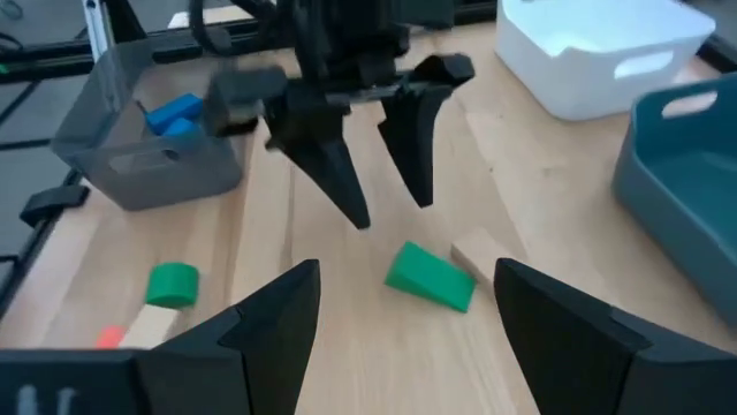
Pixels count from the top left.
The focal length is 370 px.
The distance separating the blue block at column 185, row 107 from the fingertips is 413 mm.
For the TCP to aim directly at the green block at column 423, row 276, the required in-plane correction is 27 mm right and 83 mm down.
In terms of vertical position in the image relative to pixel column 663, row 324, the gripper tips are further up.
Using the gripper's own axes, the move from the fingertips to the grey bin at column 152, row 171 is 200 mm left, 26 mm down and 215 mm forward.
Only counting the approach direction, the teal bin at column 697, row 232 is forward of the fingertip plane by 123 mm.
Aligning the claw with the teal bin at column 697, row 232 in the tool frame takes 200 mm right and 42 mm down.
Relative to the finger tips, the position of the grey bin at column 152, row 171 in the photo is higher.
